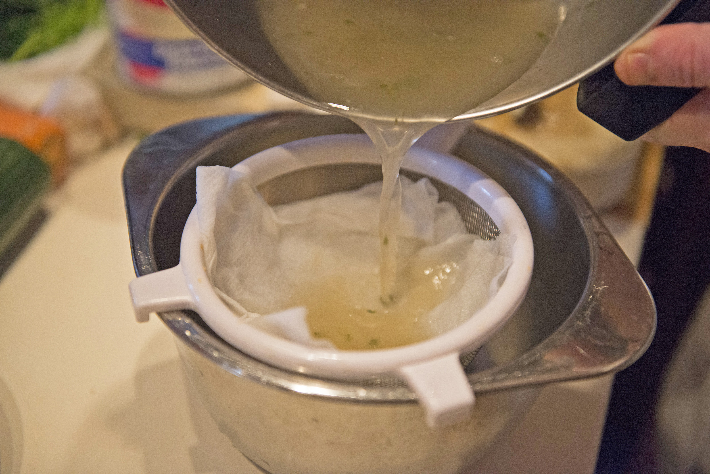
Q1. i wonder if the metal mesh screen is wider than 30cm
Write 1 for yes and 0 for no.
A1. 0

